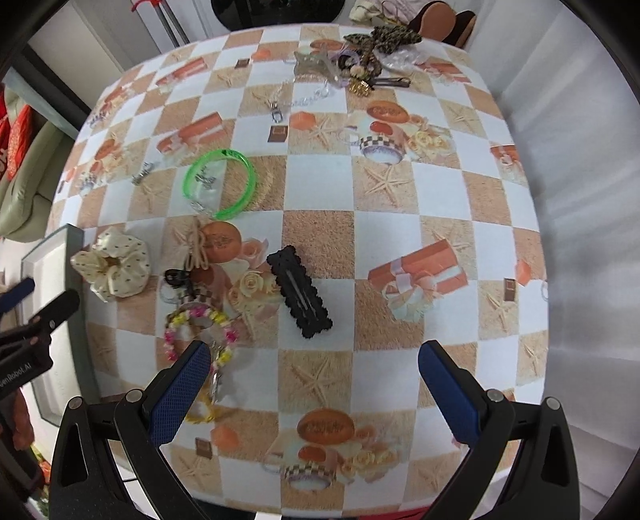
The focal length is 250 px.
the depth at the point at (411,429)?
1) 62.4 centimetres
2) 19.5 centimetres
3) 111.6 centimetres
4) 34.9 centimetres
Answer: 2
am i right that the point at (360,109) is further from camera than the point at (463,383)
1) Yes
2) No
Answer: 1
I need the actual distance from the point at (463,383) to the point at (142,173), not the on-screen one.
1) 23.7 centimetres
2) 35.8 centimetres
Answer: 2
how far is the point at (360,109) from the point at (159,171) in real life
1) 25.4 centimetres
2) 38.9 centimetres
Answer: 1
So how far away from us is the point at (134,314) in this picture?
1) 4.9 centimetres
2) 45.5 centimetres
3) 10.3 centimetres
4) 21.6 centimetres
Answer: 4
